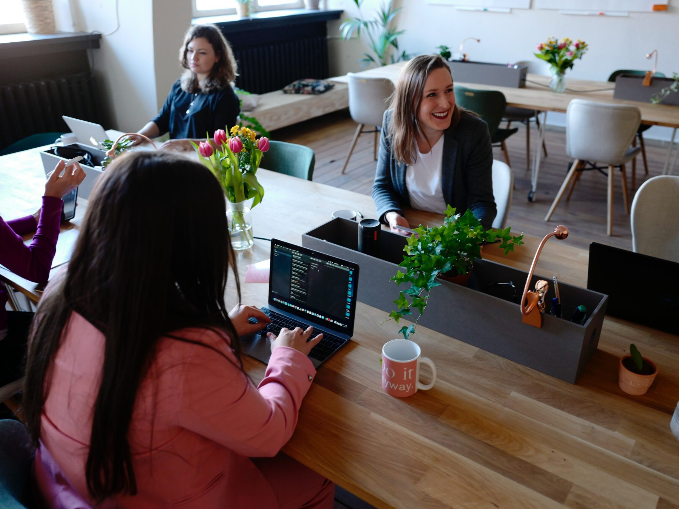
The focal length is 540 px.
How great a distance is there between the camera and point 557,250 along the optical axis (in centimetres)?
173

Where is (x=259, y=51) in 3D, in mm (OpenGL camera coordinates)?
(-858, 2192, -5823)

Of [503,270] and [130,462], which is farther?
[503,270]

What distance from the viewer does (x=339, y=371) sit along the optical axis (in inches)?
49.3

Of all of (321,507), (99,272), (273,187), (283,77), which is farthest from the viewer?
(283,77)

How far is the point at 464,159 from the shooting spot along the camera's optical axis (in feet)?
6.74

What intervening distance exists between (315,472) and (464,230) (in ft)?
2.20

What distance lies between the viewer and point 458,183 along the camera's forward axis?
6.83 ft

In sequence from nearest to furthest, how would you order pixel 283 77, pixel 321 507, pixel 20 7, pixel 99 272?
pixel 99 272
pixel 321 507
pixel 20 7
pixel 283 77

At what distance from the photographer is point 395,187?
2.19 metres

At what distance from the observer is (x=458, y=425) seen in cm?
109

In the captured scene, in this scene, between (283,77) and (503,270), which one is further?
(283,77)

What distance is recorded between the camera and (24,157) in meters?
2.70

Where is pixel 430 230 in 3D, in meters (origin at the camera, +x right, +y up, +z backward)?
(0.23, 0.06, -1.35)

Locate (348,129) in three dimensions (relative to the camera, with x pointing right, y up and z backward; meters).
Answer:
(0.11, 1.41, -6.07)

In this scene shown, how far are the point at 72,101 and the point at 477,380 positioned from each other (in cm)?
401

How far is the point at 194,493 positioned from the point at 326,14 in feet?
21.0

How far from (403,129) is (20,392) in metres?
1.57

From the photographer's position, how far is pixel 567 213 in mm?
3984

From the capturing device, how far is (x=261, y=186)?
193 centimetres

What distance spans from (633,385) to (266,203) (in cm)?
146

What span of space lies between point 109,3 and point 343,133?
106 inches

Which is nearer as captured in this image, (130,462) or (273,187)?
(130,462)
